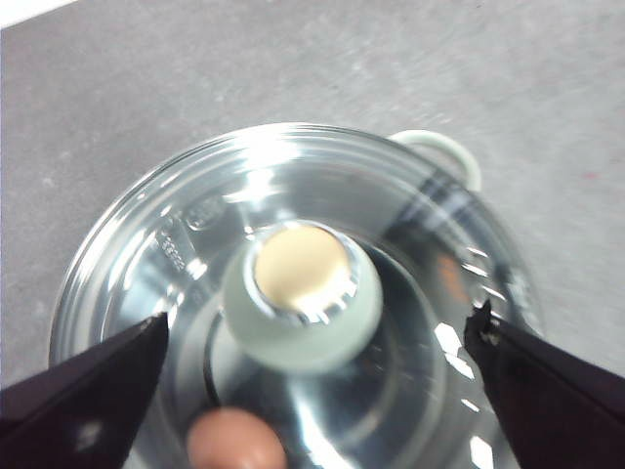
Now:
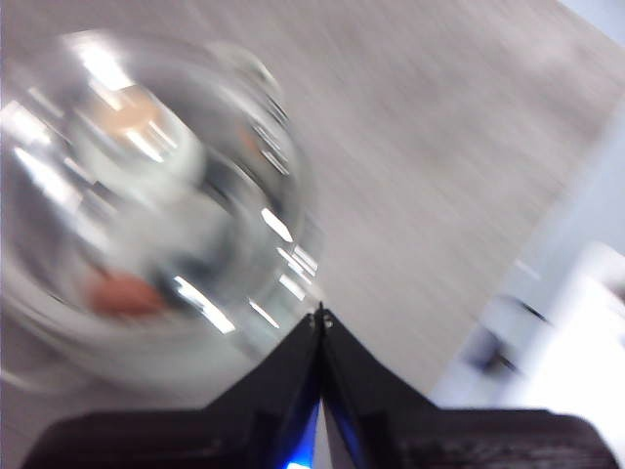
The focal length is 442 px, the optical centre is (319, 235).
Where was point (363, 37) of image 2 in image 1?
[552, 80]
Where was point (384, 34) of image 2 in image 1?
[579, 76]
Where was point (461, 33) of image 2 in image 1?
out of view
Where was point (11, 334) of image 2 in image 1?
hidden
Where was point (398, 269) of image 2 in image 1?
hidden
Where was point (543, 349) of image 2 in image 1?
out of view
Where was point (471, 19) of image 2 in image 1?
out of view
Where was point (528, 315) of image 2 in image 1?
out of view
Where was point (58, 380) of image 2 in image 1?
out of view
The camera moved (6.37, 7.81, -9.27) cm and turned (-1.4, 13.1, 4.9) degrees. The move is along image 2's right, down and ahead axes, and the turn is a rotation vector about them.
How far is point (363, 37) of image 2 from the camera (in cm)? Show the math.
In image 1: (552, 80)
Lens distortion: small
With the camera's turn undone = (552, 80) rotated by (1.4, -13.1, -4.9) degrees = (423, 67)
Disparity in x = 423 - 363 = 60 px
Pixels from centre = 423 - 319 = 104 px
Depth = (focal length · move right - pixels from centre · move ahead) / disparity = (442 · 6.37 - 104 · (-9.27)) / 60 = (2815.54 - (-964.08)) / 60 = 3779.62 / 60 = 63.0 cm
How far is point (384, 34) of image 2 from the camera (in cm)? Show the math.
In image 1: (579, 76)
Lens distortion: small
With the camera's turn undone = (579, 76) rotated by (1.4, -13.1, -4.9) degrees = (446, 64)
Disparity in x = 446 - 384 = 62 px
Pixels from centre = 446 - 319 = 127 px
Depth = (focal length · move right - pixels from centre · move ahead) / disparity = (442 · 6.37 - 127 · (-9.27)) / 62 = (2815.54 - (-1177.29)) / 62 = 3992.83 / 62 = 64.4 cm
